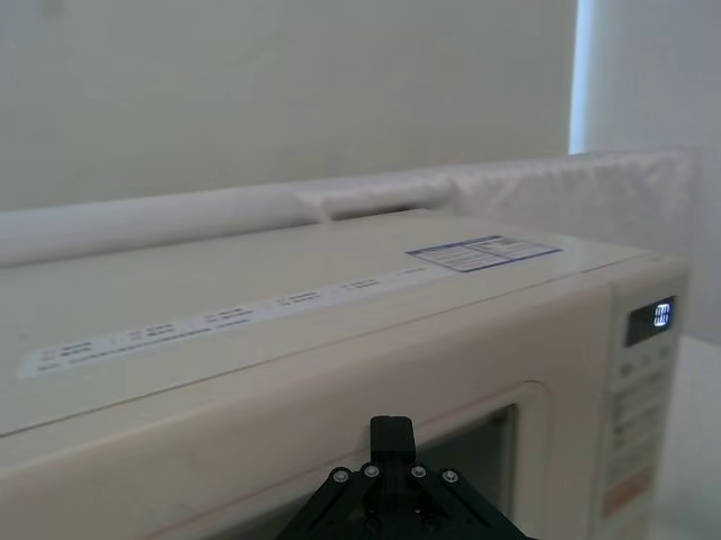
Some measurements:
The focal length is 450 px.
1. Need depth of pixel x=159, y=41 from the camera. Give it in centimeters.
~46.2 centimeters
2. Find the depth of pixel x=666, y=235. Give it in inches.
~31.7 inches
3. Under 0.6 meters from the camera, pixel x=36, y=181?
Yes
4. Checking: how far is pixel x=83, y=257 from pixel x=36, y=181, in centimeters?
~12.6 centimeters
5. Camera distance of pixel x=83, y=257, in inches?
~14.8 inches
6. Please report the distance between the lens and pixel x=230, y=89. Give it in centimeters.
~50.9 centimeters
